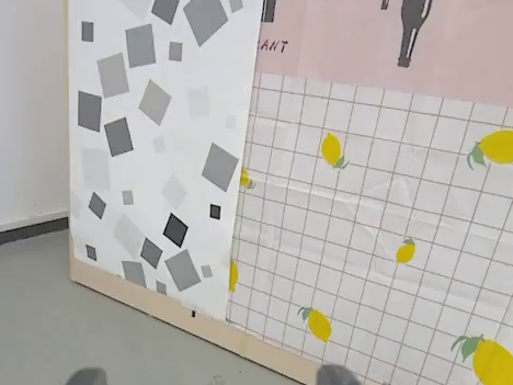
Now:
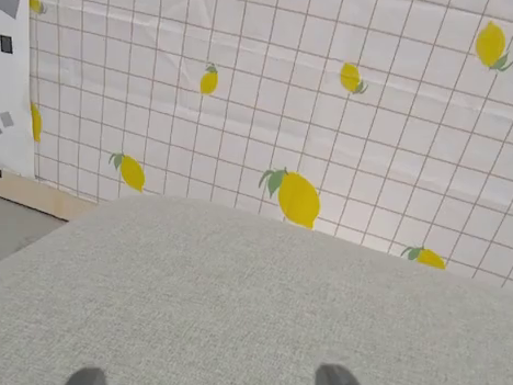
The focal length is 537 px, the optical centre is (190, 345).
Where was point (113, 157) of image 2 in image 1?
[302, 310]
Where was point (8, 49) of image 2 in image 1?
[216, 216]
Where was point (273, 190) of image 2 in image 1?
[467, 355]
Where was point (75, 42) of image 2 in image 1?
[277, 212]
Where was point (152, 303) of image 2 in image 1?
out of view
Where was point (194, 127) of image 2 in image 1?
[387, 291]
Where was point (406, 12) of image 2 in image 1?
out of view
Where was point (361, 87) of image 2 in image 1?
out of view
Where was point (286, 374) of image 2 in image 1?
out of view
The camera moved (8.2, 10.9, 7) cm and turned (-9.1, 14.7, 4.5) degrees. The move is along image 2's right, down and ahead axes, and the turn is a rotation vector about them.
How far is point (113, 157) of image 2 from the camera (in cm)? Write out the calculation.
Match in image 1: (302, 310)
Lens distortion: small
With the camera's turn undone = (302, 310) rotated by (9.1, -14.7, -4.5) degrees = (157, 221)
Disparity in y = 221 - 157 = 64 px
Pixels from centre = 221 - 345 = -124 px
Depth = (focal length × move down - pixels from centre × move ahead) / disparity = (537 × 10.9 - (-124) × 7) / 64 = (5853.3 - (-868)) / 64 = 6721.3 / 64 = 105.0 cm
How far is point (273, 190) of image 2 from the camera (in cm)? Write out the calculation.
Match in image 1: (467, 355)
Lens distortion: small
With the camera's turn undone = (467, 355) rotated by (9.1, -14.7, -4.5) degrees = (309, 257)
Disparity in y = 257 - 190 = 67 px
Pixels from centre = 257 - 345 = -88 px
Depth = (focal length × move down - pixels from centre × move ahead) / disparity = (537 × 10.9 - (-88) × 7) / 67 = (5853.3 - (-616)) / 67 = 6469.3 / 67 = 96.6 cm
